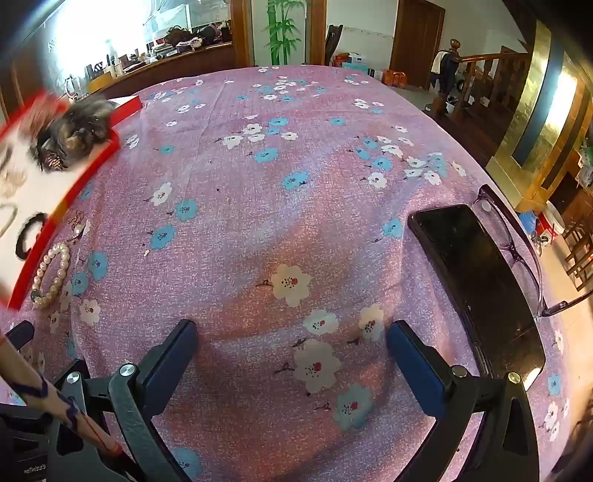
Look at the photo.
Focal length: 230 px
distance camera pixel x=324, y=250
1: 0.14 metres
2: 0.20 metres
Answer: 1
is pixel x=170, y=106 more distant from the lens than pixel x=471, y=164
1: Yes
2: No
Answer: 1
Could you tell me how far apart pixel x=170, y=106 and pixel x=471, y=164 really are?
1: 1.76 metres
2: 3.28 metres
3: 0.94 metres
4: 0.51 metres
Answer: 4
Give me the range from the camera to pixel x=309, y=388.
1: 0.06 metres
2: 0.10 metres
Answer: 2
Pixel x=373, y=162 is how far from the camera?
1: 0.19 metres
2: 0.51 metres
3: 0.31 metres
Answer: 1
